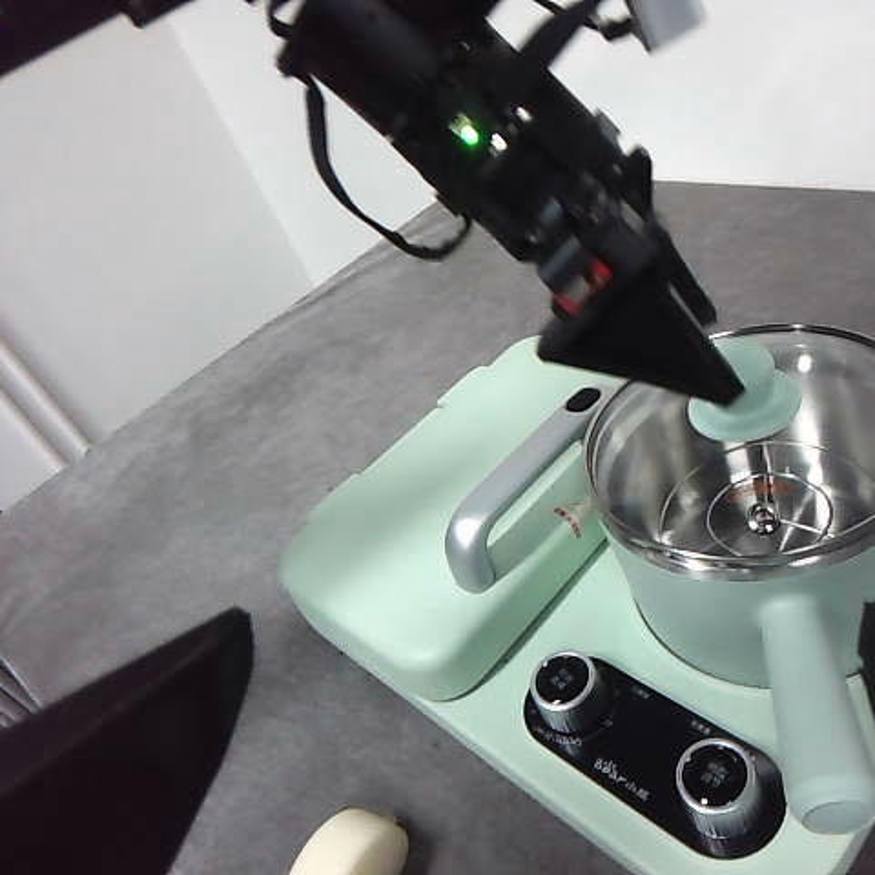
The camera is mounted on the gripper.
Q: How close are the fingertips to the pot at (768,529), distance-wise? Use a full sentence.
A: The separation between the fingertips and the pot at (768,529) measures 10.8 inches.
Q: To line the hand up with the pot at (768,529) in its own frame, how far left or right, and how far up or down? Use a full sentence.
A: To center the pot at (768,529) on the tool axis, the gripper moves 3.9 inches to the right and 4.2 inches down.
